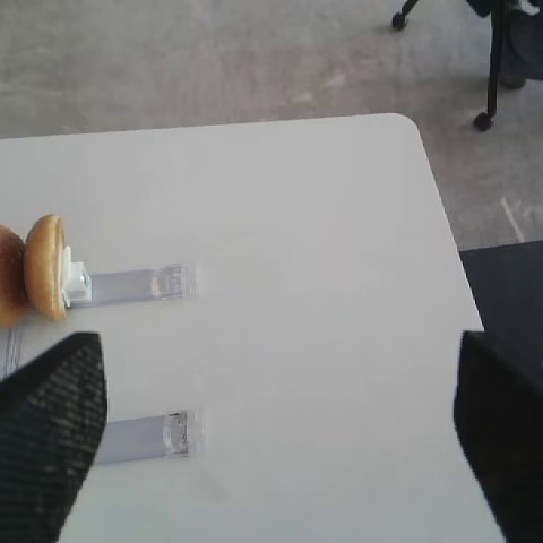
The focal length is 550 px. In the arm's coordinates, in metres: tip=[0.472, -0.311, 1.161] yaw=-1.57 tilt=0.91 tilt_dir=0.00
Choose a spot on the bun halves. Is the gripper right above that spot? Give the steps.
Bun halves: at (14, 270)
Where the gripper would land: (275, 521)
Error right in the image ≈ -0.227 m
Error up in the image ≈ 0.187 m
Image right, in the arm's axes = (cos(yaw), sin(yaw)) = (cos(-1.57), sin(-1.57)) = (0.001, -1.000)
Image up, in the arm's axes = (-sin(yaw), cos(yaw)) = (1.000, 0.001)
Move = error right * image right + error up * image up = -0.227 * (0.001, -1.000) + 0.187 * (1.000, 0.001) = (0.187, 0.227) m
Target = tip + move = (0.472, -0.311) + (0.187, 0.227) = (0.659, -0.084) m
Length of the move = sqrt(0.187^2 + 0.227^2) = 0.294 m
Lined up (within 0.02 m)? 0.294 >= 0.02, so no
